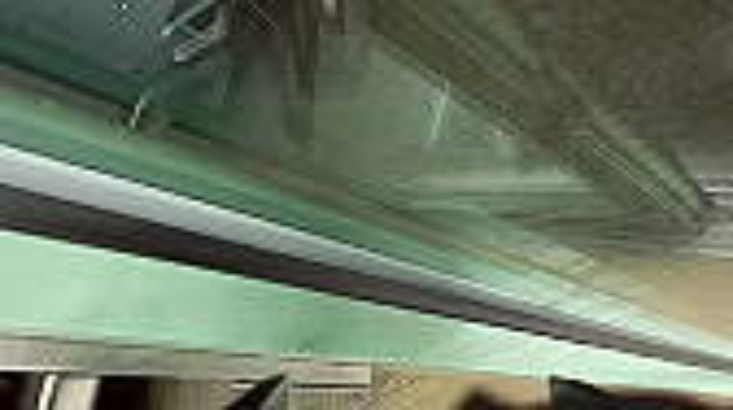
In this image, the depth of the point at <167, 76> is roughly 108 mm.
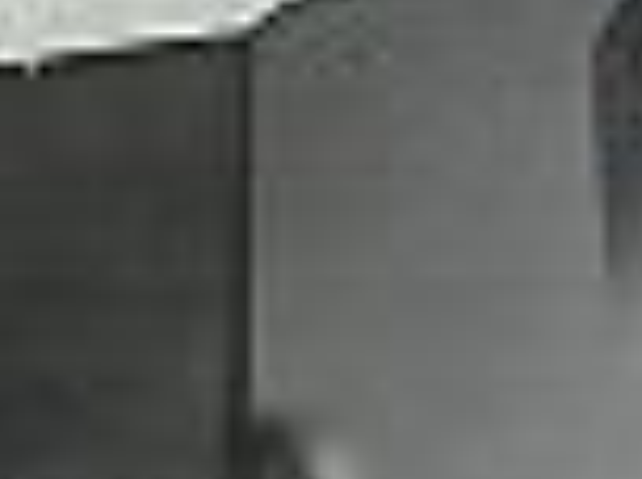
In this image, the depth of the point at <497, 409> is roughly 414 mm.
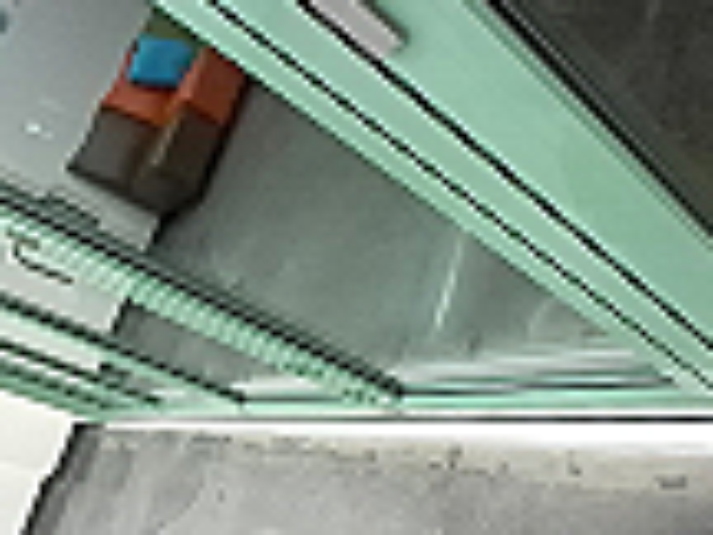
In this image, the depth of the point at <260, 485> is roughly 2113 mm.
